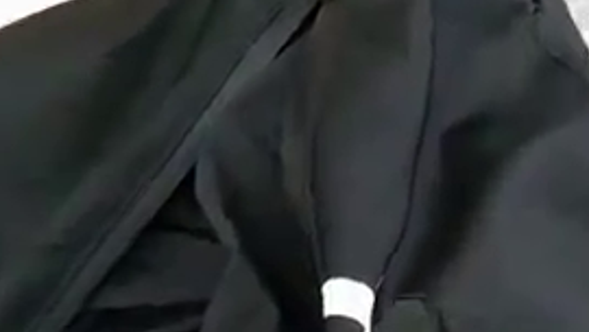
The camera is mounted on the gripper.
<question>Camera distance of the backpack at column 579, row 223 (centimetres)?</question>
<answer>19.7 centimetres.</answer>
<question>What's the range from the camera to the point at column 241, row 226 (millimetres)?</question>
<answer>187 millimetres.</answer>
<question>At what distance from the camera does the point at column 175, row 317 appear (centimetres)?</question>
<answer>24.5 centimetres.</answer>
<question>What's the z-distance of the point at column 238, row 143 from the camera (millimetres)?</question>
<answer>205 millimetres.</answer>
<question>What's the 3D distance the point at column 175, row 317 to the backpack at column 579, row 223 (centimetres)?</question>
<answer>13.6 centimetres.</answer>
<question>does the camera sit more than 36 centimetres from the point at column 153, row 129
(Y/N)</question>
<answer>N.</answer>
